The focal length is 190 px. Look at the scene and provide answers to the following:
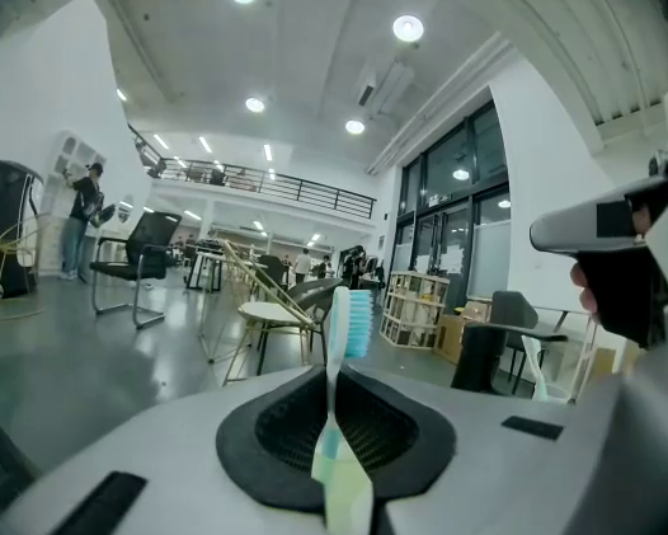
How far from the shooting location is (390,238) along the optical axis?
519.9cm

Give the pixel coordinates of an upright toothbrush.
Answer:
[330, 425]

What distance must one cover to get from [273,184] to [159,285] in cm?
412.4

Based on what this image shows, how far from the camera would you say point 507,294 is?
3.755 ft

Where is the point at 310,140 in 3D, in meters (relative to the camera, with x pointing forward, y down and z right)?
(5.312, -3.962, -0.713)

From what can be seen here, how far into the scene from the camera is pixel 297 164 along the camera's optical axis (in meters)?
5.590

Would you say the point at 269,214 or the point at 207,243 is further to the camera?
the point at 269,214

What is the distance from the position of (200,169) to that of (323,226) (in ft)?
14.192

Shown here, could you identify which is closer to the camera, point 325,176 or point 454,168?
point 454,168

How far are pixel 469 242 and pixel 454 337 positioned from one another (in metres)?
1.823

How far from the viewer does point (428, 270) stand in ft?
11.830

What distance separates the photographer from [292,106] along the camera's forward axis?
171.46 inches

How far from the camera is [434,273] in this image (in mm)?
3495

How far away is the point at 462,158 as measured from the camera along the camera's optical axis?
123.60 inches

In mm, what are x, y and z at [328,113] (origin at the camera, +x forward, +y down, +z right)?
(4545, -4322, -139)

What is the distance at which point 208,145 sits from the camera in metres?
5.203

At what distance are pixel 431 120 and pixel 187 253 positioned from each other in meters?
7.418

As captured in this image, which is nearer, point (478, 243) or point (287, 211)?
point (478, 243)
